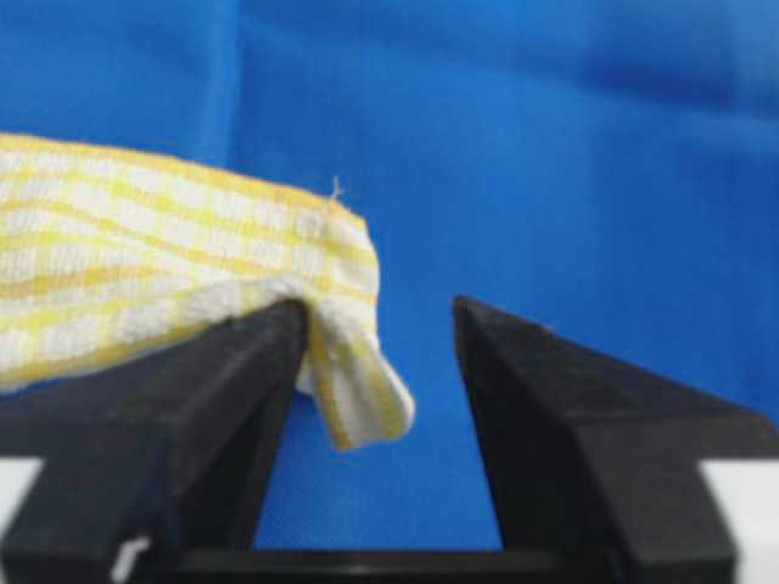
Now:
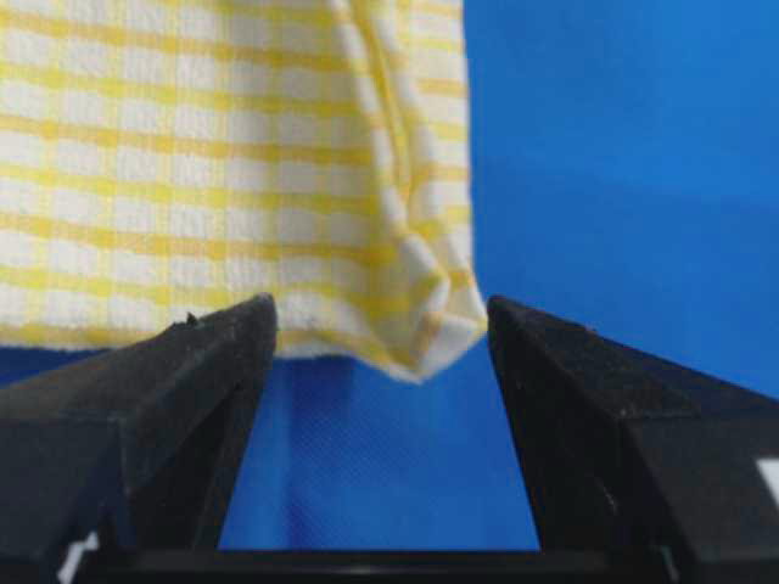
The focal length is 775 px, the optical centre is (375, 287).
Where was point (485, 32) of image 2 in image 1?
[396, 292]
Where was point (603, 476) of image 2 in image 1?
on the gripper
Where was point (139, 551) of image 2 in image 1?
on the gripper
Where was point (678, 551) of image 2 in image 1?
on the gripper
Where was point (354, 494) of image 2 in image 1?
out of view
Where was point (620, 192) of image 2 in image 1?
hidden
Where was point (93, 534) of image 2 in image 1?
on the gripper
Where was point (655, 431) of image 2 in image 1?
on the gripper
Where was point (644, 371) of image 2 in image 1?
on the gripper
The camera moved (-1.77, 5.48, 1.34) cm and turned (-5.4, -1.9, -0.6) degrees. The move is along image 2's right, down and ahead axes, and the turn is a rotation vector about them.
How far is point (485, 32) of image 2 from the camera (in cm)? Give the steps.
In image 1: (396, 292)
Lens distortion: small
Corrected for the turn = (396, 292) rotated by (5.4, 1.9, 0.6) degrees = (422, 219)
Parallax in y = 219 - 32 = 187 px
Pixels from centre = 219 - 287 = -68 px
Depth = (focal length · move down - pixels from centre · move ahead) / parallax = (775 · 5.48 - (-68) · 1.34) / 187 = (4247 - (-91.12)) / 187 = 4338.12 / 187 = 23.2 cm
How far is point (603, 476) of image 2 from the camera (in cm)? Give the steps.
In image 1: it moves with the camera, so can't triangulate
Depth by eye ≈ 10.4 cm
